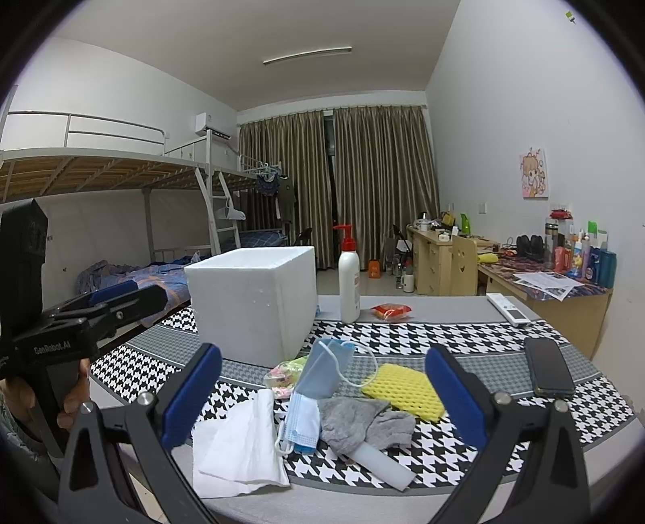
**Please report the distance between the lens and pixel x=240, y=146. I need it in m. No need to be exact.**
3.9 meters

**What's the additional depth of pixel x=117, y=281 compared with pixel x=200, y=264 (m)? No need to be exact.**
1.0 meters

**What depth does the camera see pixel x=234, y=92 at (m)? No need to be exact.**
3.0 meters

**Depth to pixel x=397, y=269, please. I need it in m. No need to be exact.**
3.2 meters

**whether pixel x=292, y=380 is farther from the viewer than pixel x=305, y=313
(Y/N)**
N

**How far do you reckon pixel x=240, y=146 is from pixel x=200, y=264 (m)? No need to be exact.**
4.4 meters

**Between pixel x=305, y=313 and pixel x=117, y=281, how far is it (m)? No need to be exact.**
1.7 meters

